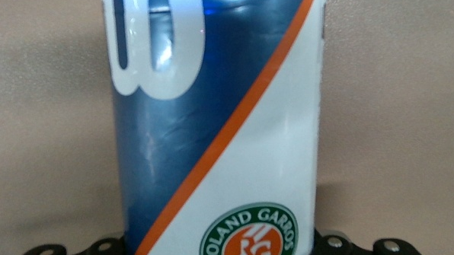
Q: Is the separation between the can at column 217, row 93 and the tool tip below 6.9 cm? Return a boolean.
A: False
